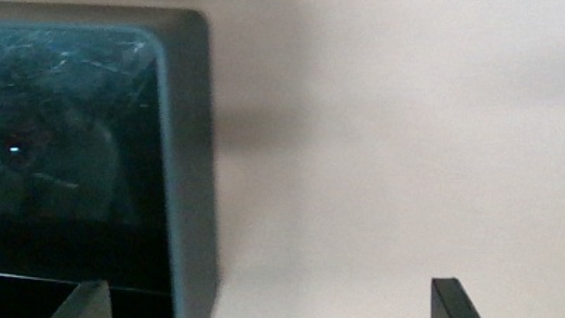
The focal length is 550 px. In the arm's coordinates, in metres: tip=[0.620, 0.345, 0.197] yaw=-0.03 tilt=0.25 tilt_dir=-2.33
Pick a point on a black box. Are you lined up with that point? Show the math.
Black box: at (33, 140)
Where the gripper would land: (340, 86)
Offset right in the picture ~ -0.209 m
Offset up in the picture ~ -0.036 m
Picture right, in the arm's axes = (cos(yaw), sin(yaw)) = (cos(-0.03), sin(-0.03)) = (1.000, -0.030)
Picture up, in the arm's axes = (-sin(yaw), cos(yaw)) = (0.030, 1.000)
Move = offset right * picture right + offset up * picture up = -0.209 * (1.000, -0.030) + (-0.036) * (0.030, 1.000) = (-0.210, -0.030) m
New position = tip + move = (0.620, 0.345) + (-0.210, -0.030) = (0.410, 0.315) m
Distance to move = sqrt((-0.210)**2 + (-0.030)**2) = 0.212 m
Lined up (within 0.02 m)? 0.212 >= 0.02, so no
